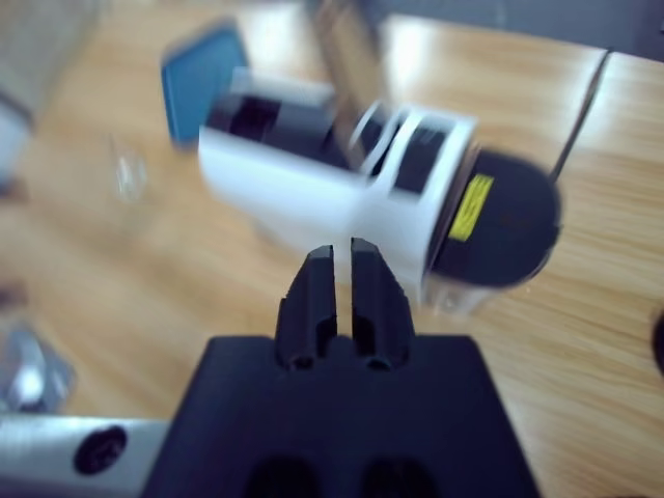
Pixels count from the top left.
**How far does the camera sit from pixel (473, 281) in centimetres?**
Around 20.7 centimetres

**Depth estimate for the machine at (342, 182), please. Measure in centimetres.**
Around 20.0 centimetres

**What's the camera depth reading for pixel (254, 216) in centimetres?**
Around 27.5 centimetres

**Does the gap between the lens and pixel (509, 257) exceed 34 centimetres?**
No

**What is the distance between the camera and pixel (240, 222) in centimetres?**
Around 47.9 centimetres

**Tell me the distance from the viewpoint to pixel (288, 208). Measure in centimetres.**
Around 22.7 centimetres

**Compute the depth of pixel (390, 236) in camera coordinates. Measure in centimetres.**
Around 20.0 centimetres

